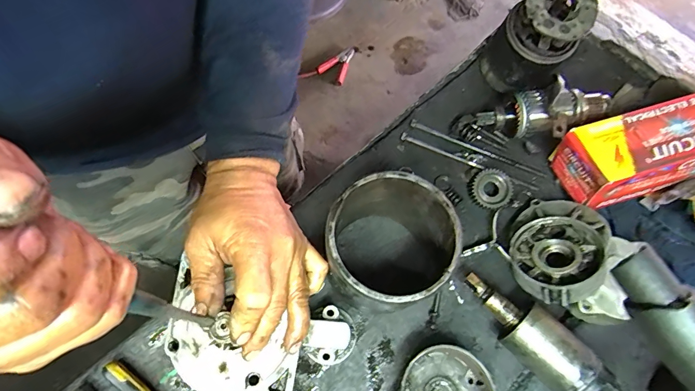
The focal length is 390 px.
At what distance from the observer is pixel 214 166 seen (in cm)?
32.5

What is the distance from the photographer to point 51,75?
0.244 meters

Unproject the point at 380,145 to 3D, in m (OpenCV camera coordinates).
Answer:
(0.039, -0.059, 0.466)

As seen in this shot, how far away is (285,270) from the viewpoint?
0.997 feet

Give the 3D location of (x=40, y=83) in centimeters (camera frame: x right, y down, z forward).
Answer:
(-19.3, -7.0, 24.5)

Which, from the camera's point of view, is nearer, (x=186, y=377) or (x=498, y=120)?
(x=186, y=377)

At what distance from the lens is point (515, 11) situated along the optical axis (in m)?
0.415

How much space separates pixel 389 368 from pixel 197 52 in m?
0.333

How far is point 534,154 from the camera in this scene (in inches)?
17.93

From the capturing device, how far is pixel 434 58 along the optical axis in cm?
147.1

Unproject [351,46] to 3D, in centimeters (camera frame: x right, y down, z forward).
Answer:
(1.5, -55.7, 145.8)

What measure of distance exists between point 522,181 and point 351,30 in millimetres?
1198

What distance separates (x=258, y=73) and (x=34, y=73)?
14.0 cm

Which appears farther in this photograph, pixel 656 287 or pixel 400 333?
pixel 400 333

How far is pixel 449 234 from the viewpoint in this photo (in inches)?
12.87

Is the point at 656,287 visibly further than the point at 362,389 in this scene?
No

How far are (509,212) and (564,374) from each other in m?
0.167

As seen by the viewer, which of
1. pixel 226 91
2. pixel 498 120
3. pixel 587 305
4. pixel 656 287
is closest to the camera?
pixel 656 287

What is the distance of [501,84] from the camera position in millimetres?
471

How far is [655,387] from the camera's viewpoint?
14.41 inches

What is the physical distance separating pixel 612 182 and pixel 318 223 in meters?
0.294

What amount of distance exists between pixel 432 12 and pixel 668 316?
1568mm

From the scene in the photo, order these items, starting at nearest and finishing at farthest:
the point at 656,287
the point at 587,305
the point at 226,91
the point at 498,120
the point at 656,287, the point at 226,91, the point at 587,305, the point at 498,120
